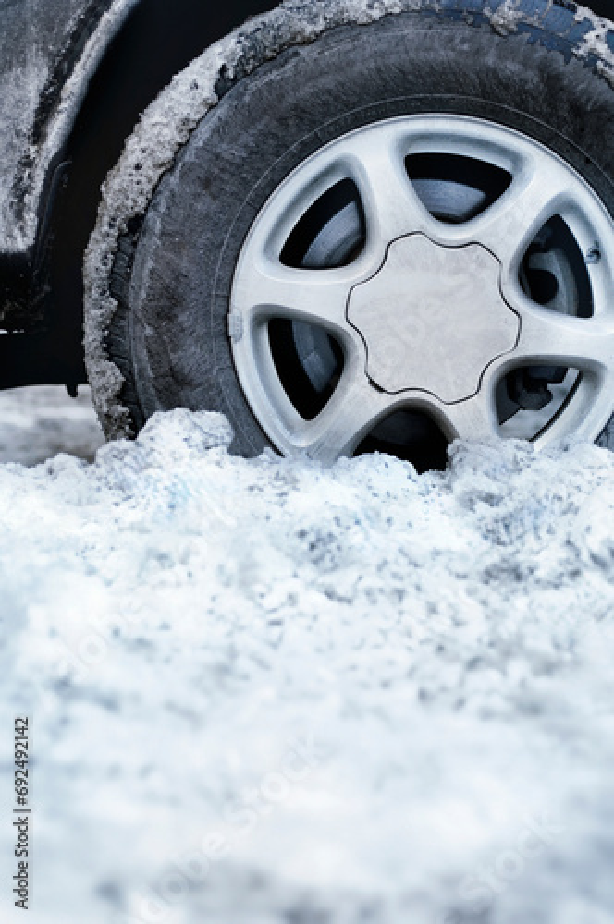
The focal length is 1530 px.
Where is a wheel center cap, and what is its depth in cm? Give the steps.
Position in the image: (433, 318)
Edges: (378, 385), (489, 252)
Span in the image = √((489 - 378)² + (385 - 252)²) = 173 px
True span ≈ 18.5 cm
Depth = focal length · true span / span in the image = 1530 · 18.5 / 173 = 163.6 cm
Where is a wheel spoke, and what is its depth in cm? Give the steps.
Position in the image: (387, 189)
Edges: (365, 133), (402, 235)
Span in the image = √((402 - 365)² + (235 - 133)²) = 109 px
True span ≈ 11.4 cm
Depth = focal length · true span / span in the image = 1530 · 11.4 / 109 = 160.0 cm
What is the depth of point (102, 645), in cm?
133.8
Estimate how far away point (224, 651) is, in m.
1.336
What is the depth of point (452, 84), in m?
1.582
